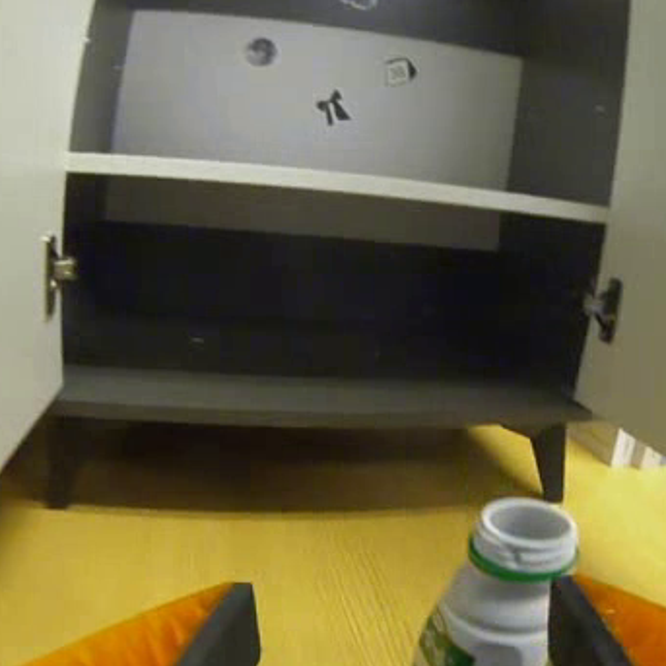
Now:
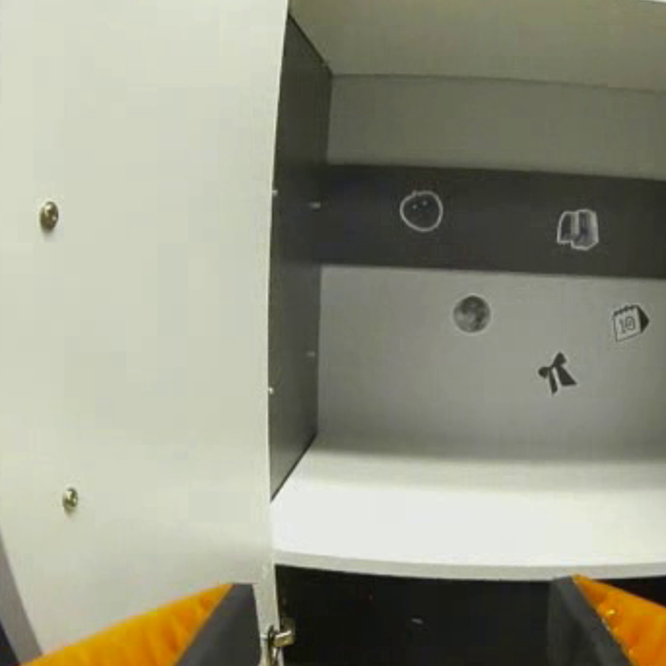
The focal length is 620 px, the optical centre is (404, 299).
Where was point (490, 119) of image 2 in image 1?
out of view
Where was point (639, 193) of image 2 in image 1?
out of view
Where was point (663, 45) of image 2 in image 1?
out of view
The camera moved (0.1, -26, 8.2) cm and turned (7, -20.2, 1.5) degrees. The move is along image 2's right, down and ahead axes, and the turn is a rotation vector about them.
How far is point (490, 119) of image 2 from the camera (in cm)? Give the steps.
Same point in image 1: out of view, so can't triangulate
Estimated depth ≈ 63.4 cm
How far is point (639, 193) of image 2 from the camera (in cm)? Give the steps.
Same point in image 1: out of view, so can't triangulate
Estimated depth ≈ 63.4 cm
